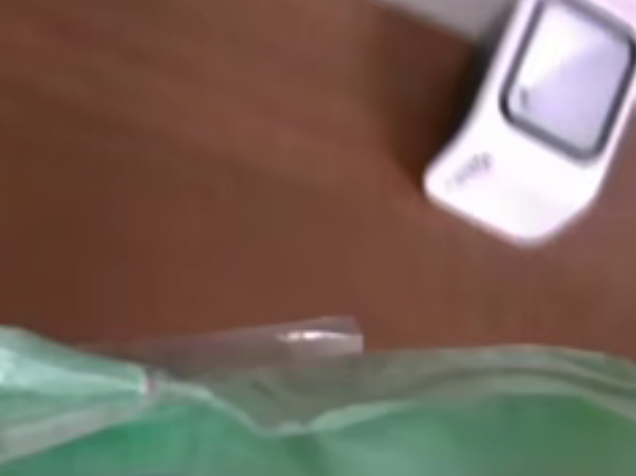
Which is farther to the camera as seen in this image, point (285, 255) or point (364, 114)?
point (364, 114)

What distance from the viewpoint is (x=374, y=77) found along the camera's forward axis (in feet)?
1.885

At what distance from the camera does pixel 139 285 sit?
0.452m

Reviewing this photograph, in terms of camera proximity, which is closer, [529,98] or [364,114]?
[529,98]

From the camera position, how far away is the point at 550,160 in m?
0.523

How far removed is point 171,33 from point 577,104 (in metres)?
0.237

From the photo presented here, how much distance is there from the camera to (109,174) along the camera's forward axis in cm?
46.9

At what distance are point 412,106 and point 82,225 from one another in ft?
0.767

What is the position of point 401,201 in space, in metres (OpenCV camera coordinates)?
(0.049, -0.021, 0.547)

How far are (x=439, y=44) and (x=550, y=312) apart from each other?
0.191m

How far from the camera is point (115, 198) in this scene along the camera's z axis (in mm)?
465

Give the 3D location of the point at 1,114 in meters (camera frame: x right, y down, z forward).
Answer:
(-0.166, -0.065, 0.455)

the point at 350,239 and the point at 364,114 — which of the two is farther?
the point at 364,114

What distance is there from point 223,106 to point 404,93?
0.415ft

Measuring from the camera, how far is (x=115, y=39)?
1.648 feet

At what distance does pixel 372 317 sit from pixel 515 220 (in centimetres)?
11.6

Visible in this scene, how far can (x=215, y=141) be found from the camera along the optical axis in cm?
50.5

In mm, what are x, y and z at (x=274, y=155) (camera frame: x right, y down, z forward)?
(-26, -47, 520)

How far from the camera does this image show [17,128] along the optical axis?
0.456 meters

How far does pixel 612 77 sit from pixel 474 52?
10.7 centimetres

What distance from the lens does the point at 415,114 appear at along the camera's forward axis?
0.577m
